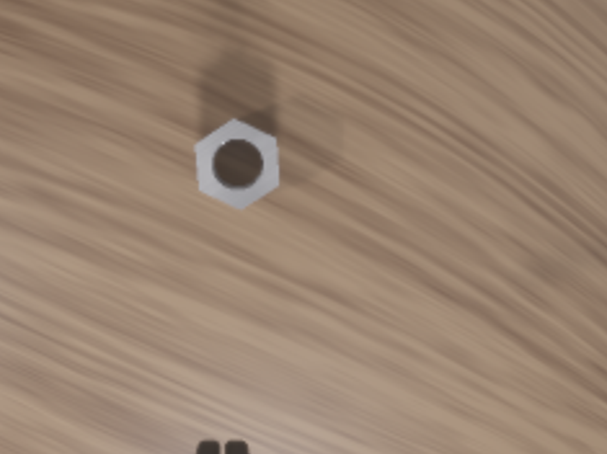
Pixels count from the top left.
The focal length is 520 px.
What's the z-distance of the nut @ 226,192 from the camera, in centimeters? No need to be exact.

12 centimeters or so.

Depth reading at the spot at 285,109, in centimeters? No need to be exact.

Roughly 13 centimeters.

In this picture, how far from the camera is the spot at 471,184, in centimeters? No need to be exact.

Maybe 14 centimeters.

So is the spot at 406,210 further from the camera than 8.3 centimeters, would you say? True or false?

true

